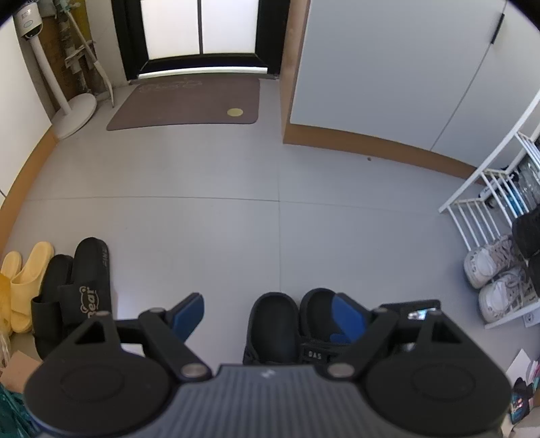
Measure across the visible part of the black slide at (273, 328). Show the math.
Physical size ≈ 9.2 cm
Endpoints: (248, 328), (298, 328)
Size in the image = 298 - 248 = 50 px
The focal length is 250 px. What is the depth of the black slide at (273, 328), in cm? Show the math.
Depth = focal length * physical size / size in the image = 250 * 9.2 / 50 = 46.0 cm
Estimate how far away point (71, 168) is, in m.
0.63
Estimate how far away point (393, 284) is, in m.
0.53
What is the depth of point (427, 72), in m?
0.43
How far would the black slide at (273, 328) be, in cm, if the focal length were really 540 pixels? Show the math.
Depth = focal length * physical size / size in the image = 540 * 9.2 / 50 = 99.4 cm
